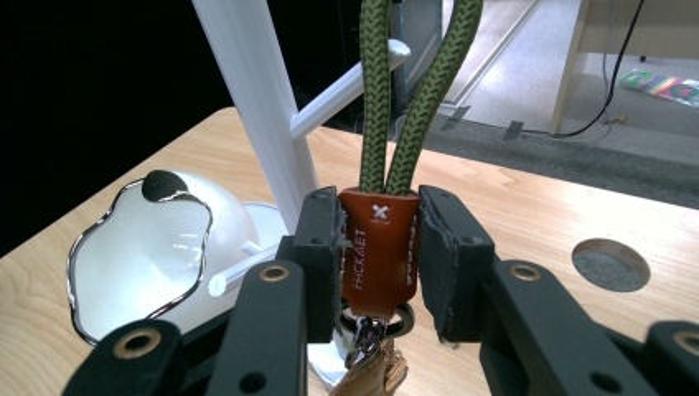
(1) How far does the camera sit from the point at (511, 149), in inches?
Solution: ~54.8 inches.
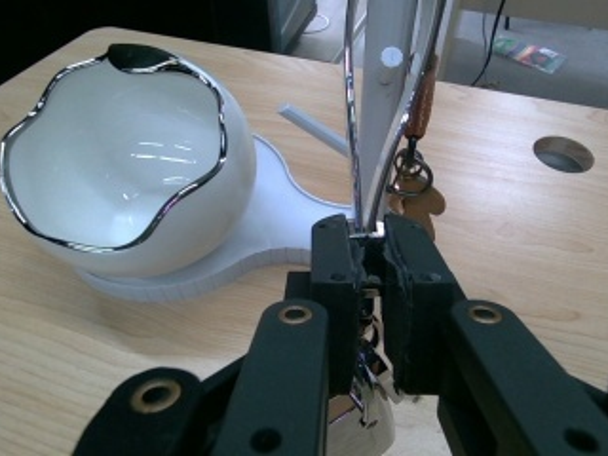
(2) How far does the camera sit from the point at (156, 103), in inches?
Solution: ~10.3 inches.
